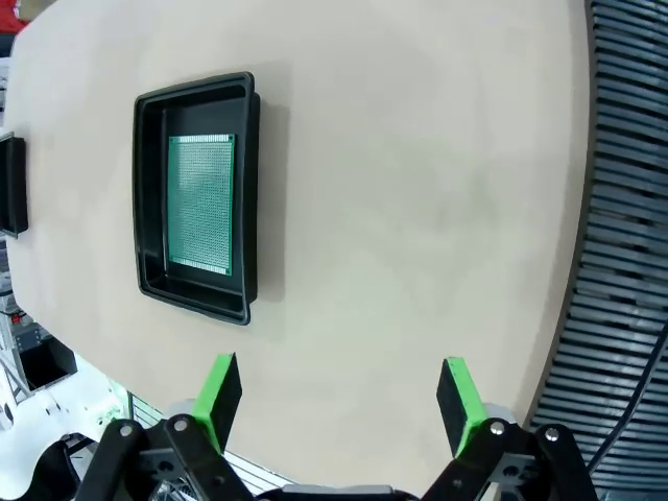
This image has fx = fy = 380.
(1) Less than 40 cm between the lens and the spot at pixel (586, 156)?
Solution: Yes
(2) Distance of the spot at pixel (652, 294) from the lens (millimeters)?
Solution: Maybe 167 mm.
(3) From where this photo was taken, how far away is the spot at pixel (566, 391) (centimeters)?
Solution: Looks like 19.9 cm.
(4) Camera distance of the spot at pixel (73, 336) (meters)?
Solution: 0.491 m from the camera.
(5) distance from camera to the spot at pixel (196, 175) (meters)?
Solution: The depth is 0.308 m.
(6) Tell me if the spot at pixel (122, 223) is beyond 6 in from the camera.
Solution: Yes
